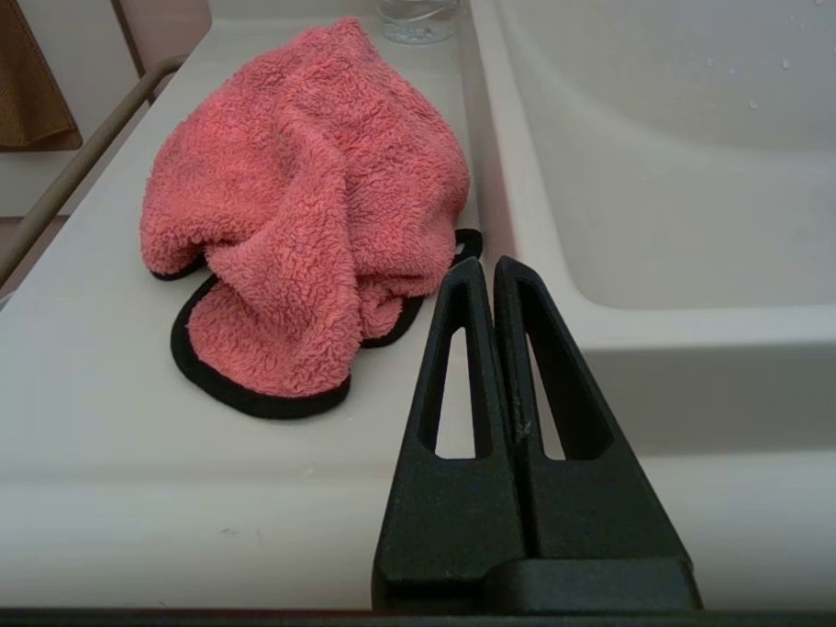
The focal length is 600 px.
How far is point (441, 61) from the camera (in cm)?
47.2
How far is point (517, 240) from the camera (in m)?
0.20
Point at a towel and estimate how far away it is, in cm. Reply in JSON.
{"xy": [306, 189], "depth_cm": 21.1}
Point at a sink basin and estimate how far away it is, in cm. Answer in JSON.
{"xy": [694, 109], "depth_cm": 45.9}
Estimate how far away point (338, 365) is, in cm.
20.9
